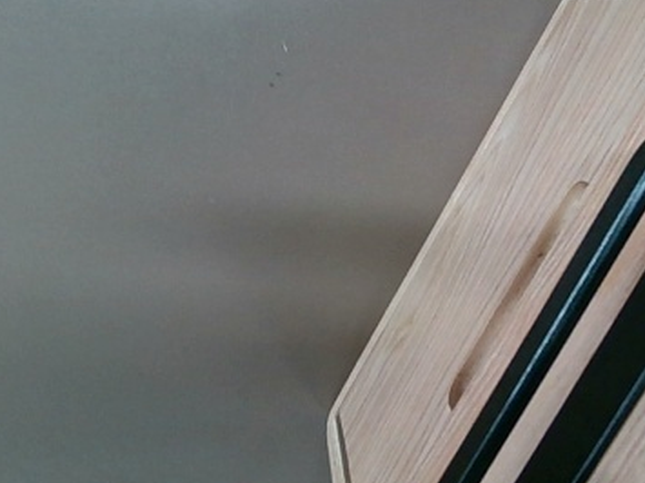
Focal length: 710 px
In terms of distance to the camera, which is greater: the surface at 624,309 or the surface at 113,358?
Answer: the surface at 113,358
In terms of distance to the camera, which is greater: the surface at 291,423 or the handle located at 602,358?
Answer: the surface at 291,423
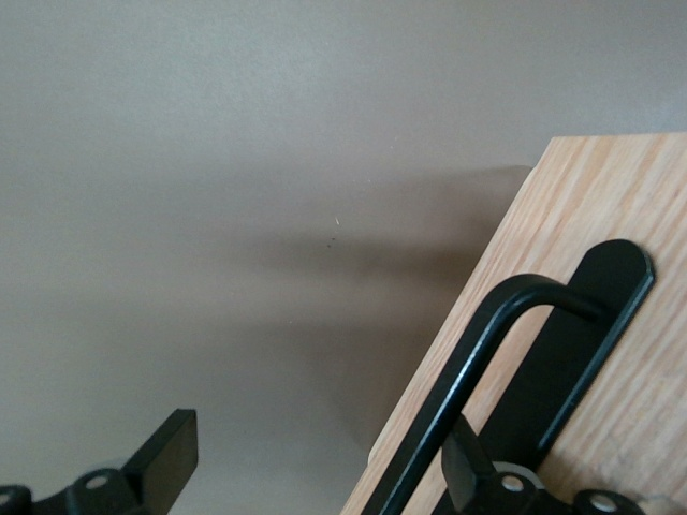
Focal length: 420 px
In terms of distance to the camera, which is greater: the surface at 490,374 or the surface at 334,126?
Answer: the surface at 334,126
In terms of distance to the camera, which is greater: the surface at 409,209 or the black bar handle located at 471,386?
Answer: the surface at 409,209
